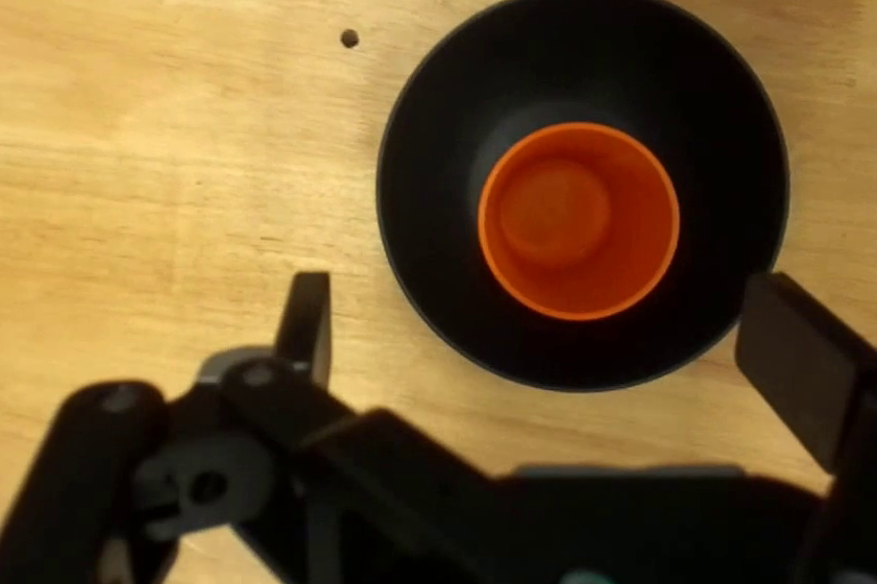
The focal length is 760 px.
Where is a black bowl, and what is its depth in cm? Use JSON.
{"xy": [701, 111], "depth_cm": 35.7}
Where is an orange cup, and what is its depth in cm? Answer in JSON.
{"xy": [576, 222], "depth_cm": 38.7}
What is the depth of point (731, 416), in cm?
39.5
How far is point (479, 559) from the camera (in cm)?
7.2
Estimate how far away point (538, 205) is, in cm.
38.9
